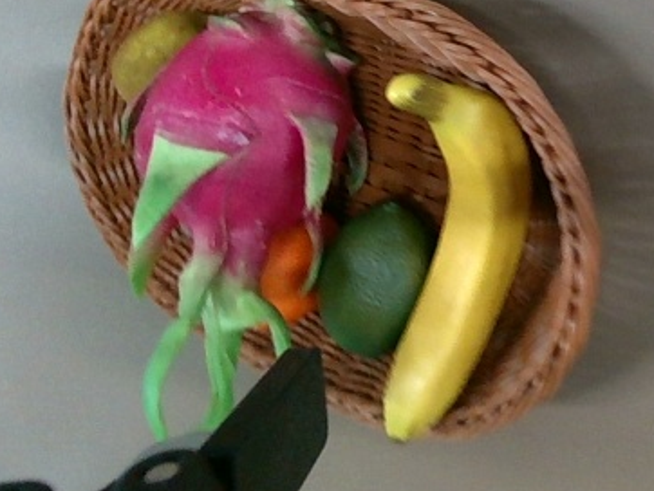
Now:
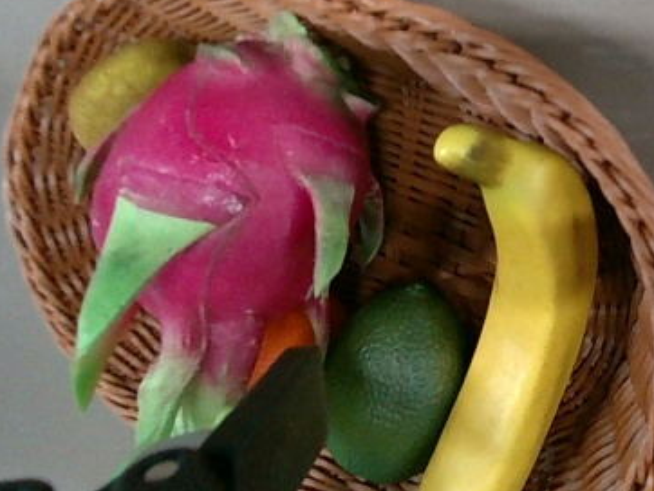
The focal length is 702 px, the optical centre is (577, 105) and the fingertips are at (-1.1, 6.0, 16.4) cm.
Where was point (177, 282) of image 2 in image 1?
[202, 198]
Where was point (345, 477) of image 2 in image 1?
[344, 357]
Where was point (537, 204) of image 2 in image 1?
[473, 135]
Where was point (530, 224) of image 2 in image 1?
[468, 150]
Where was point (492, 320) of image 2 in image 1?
[447, 227]
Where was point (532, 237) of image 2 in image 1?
[472, 161]
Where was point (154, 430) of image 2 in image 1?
[192, 307]
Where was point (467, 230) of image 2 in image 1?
[433, 160]
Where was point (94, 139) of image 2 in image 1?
[133, 94]
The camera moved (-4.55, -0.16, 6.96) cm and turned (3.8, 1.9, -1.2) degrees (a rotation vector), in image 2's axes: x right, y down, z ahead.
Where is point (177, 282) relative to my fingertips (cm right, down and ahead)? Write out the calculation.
In image 1: (202, 198)
Lens distortion: small
Without the rotation = (202, 198) rotated by (-3.8, -1.9, 1.2) degrees = (165, 240)
Shift in y = 240 - 282 = -42 px
Pixels from centre = 240 - 105 = 135 px
Depth = (focal length * move down - pixels from centre * move ahead) / shift = (702 * (-0.16) - 135 * 6.96) / (-42) = (-112.32 - 939.6) / (-42) = -1051.92 / (-42) = 25.0 cm
Right of the camera ≈ -14.4 cm
Down from the camera ≈ 6.4 cm
Offset = (right, down, depth) - fingertips = (-14.4, 6.4, 25.0) - (-1.1, 6.0, 16.4) = (-13.3, 0.4, 8.6) cm
Is that point where the fingertips would close? no
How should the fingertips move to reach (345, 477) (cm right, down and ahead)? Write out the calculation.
In image 1: (344, 357)
Lens distortion: small
Without the rotation = (344, 357) rotated by (-3.8, -1.9, 1.2) degrees = (305, 409)
Shift in y = 409 - 477 = -68 px
Pixels from centre = 409 - 105 = 304 px
Depth = (focal length * move down - pixels from centre * move ahead) / shift = (702 * (-0.16) - 304 * 6.96) / (-68) = (-112.32 - 2115.84) / (-68) = -2228.16 / (-68) = 32.8 cm
Right of the camera ≈ -10.9 cm
Down from the camera ≈ 17.6 cm
Offset = (right, down, depth) - fingertips = (-10.9, 17.6, 32.8) - (-1.1, 6.0, 16.4) = (-9.8, 11.6, 16.4) cm
Is that point where the fingertips would close? no
